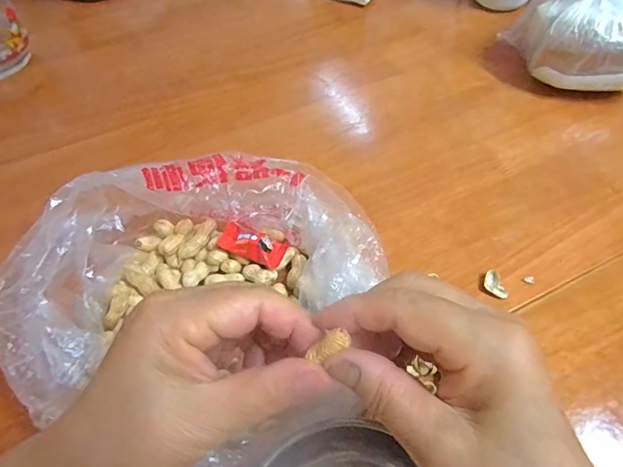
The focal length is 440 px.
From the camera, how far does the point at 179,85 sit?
514mm

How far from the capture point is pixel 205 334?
200mm

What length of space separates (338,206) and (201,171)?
0.103 metres

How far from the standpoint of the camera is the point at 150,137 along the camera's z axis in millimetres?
464

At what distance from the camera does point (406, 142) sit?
0.425 meters

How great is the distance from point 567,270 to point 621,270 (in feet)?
0.137

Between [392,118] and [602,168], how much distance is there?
7.99 inches

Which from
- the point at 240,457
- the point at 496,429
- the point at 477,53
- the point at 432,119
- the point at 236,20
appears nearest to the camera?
the point at 496,429

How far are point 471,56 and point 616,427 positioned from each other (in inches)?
15.65

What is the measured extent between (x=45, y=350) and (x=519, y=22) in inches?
19.59

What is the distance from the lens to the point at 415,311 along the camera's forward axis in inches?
7.08

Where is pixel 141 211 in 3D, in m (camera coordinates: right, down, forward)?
(-0.131, -0.019, 0.360)

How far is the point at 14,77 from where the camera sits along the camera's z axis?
0.561 m

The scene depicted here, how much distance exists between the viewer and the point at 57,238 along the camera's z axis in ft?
1.046

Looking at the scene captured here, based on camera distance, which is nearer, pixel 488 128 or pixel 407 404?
pixel 407 404

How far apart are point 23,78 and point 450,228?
0.543 metres

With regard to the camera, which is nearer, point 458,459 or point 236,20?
point 458,459

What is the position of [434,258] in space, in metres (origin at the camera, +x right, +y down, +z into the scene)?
(0.101, 0.019, 0.352)

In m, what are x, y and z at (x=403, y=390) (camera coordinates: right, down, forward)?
(0.039, 0.064, 0.186)

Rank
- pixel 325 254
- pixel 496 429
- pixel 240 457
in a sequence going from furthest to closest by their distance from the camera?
pixel 325 254, pixel 240 457, pixel 496 429

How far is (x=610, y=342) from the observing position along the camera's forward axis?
30.0 centimetres

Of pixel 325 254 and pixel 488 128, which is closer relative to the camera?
pixel 325 254

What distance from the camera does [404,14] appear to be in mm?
557
